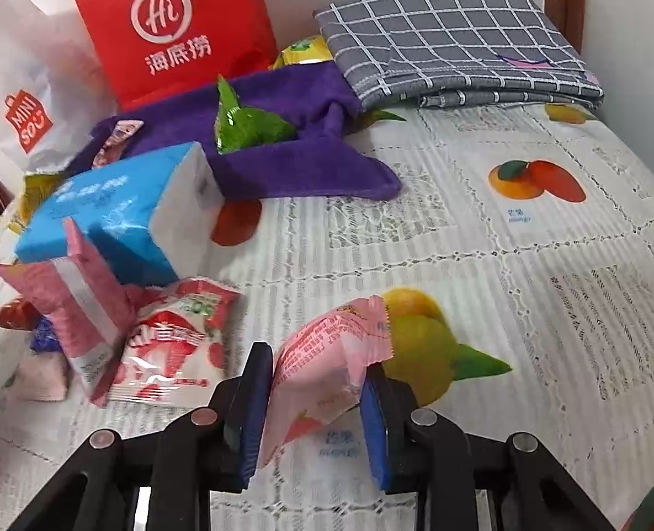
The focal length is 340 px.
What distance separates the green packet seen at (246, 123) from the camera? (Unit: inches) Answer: ~10.0 in.
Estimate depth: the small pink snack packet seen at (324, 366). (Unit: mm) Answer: ~103 mm.
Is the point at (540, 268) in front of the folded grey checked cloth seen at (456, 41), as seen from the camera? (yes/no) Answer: Yes.
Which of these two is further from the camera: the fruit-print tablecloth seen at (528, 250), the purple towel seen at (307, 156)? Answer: The purple towel.
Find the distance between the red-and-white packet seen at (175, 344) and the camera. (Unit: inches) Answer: ~6.0 in.
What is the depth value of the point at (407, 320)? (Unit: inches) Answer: ~6.3 in.
